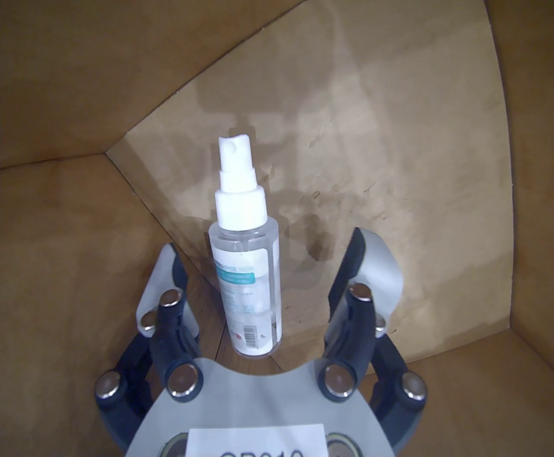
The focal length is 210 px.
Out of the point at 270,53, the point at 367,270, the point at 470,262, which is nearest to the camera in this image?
the point at 367,270

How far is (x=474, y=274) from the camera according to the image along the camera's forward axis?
0.516ft

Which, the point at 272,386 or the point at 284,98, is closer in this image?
the point at 272,386

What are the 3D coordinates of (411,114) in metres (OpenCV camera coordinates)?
(0.082, -0.067, 0.114)

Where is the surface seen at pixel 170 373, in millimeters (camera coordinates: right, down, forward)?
(-29, 43, 63)

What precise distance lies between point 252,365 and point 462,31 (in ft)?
0.845

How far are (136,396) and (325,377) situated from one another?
0.204 ft

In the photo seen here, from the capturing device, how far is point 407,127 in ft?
0.383

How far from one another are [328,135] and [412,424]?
0.131 metres

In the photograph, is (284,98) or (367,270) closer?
(367,270)

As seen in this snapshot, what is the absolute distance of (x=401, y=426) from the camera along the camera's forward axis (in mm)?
62

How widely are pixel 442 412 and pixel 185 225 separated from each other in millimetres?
256

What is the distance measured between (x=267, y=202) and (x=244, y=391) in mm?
102

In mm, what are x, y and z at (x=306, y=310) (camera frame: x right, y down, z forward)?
(31, 66, 174)

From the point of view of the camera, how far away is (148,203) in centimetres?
14.4

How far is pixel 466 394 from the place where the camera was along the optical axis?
162mm

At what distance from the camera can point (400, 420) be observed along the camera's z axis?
6.3 centimetres

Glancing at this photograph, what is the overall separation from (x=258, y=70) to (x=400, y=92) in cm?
8.0

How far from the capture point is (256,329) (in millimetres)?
133

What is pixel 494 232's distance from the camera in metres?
0.141

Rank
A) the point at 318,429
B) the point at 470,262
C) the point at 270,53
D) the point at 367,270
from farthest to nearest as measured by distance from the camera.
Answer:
the point at 470,262
the point at 270,53
the point at 367,270
the point at 318,429

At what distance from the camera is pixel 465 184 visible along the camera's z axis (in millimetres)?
129

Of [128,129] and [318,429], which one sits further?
[128,129]
